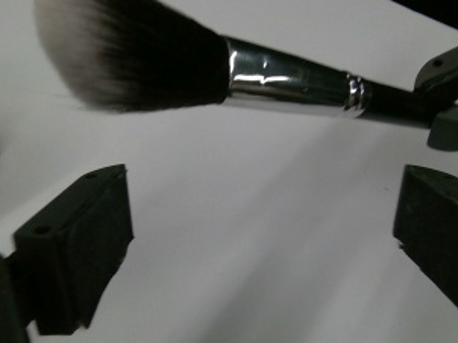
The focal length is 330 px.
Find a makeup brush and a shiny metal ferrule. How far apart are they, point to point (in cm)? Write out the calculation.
Makeup brush: pixel (141, 61), depth ≈ 5.7 cm
Shiny metal ferrule: pixel (282, 82), depth ≈ 7.7 cm
Offset across the image ≈ 2.7 cm
Depth offset = 7.7 − 5.7 = 2.0 cm
Distance = √(offset across the image² + depth offset²) = √(2.7² + 2.0²) = 3.4 cm
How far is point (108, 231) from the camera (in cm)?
8.4
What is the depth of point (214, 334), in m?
0.152
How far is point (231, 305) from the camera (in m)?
0.161
